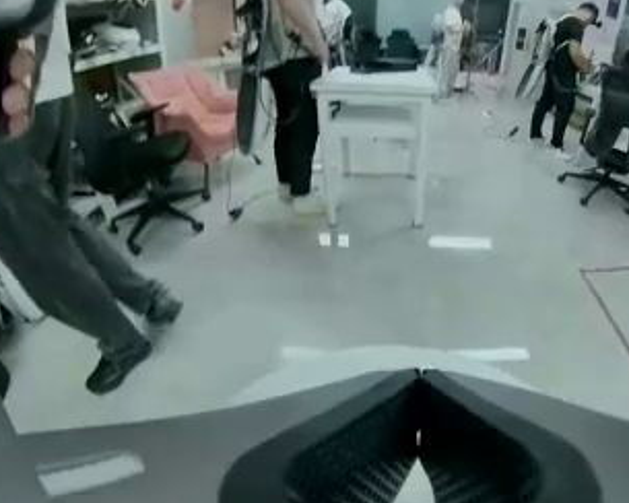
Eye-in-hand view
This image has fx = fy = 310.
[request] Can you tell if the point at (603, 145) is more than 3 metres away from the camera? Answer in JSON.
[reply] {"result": false}
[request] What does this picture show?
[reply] It shows a busy workroom with people, office chairs, a pink armchair and a white table, seen from behind a dark device at the bottom edge.
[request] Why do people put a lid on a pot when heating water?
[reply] A lid keeps the heat in, so the water boils sooner.
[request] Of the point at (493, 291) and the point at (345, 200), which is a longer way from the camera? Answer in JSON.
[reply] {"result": "point at (345, 200)"}
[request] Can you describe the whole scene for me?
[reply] This is a bright indoor workspace with a pale, shiny floor and several people standing or walking around. There is a white table near the middle, with black office chairs and a pink armchair nearby. A dark gripper-like part fills the bottom of the view.
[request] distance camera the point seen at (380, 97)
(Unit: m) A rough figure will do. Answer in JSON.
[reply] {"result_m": 1.4}
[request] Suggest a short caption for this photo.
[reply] People at work in a bright room with a white table and a pink armchair.
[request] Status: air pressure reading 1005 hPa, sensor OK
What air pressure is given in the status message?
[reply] The status message gives an air pressure of 1005 hPa.
